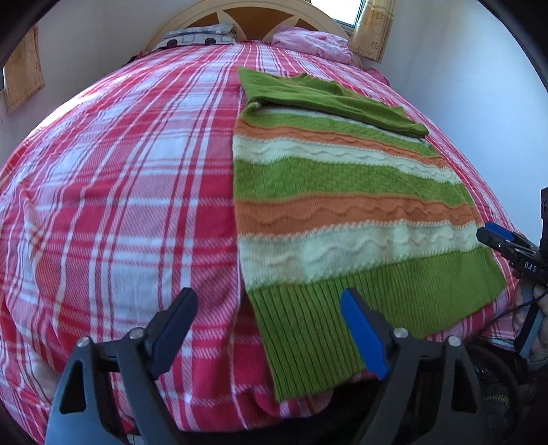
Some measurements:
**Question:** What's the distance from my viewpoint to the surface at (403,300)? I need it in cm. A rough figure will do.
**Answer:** 14 cm.

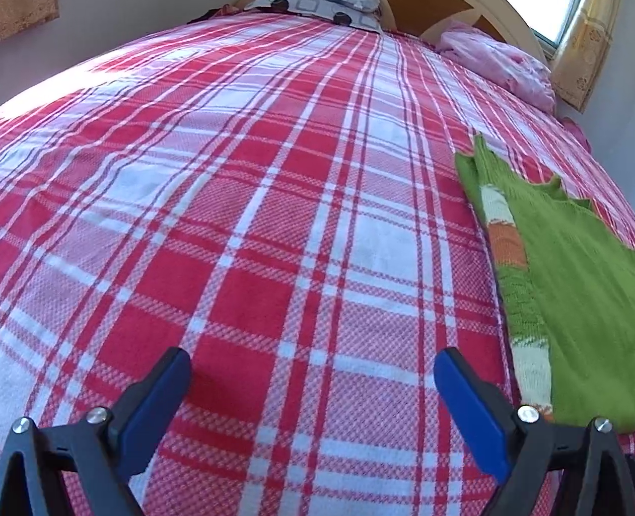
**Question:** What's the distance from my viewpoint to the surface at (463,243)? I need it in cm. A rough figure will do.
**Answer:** 20 cm.

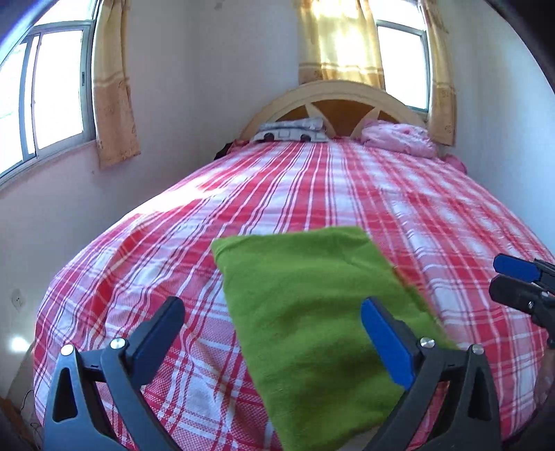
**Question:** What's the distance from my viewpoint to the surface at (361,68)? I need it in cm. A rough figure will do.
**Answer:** 132 cm.

